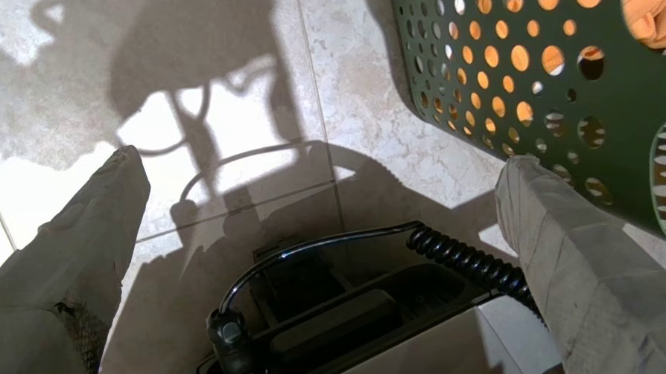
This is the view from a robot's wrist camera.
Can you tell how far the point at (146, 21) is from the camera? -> 45.8 cm or so.
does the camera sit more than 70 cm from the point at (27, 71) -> Nope.
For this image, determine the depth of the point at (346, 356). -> About 30.7 cm from the camera.
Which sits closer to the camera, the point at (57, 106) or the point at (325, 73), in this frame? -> The nearer one is the point at (57, 106).
